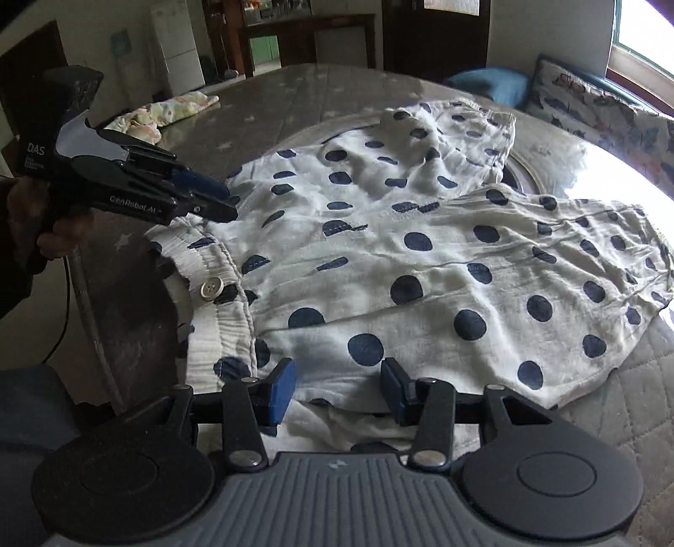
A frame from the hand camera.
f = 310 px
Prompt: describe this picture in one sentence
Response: A white garment with dark polka dots lies on a round table in a room, with a hand-held gripper at its left edge and another gripper's jaws in the foreground.

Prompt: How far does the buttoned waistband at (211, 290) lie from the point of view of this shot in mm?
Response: 192 millimeters

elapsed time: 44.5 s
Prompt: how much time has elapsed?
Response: 44.5 s

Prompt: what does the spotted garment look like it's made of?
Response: It looks like a thin woven fabric, maybe cotton.

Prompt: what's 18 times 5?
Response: 90

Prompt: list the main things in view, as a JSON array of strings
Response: ["polka dot garment", "table", "handheld gripper", "gripper jaws", "hand", "pale crumpled cloth", "blue cushion", "door", "window"]

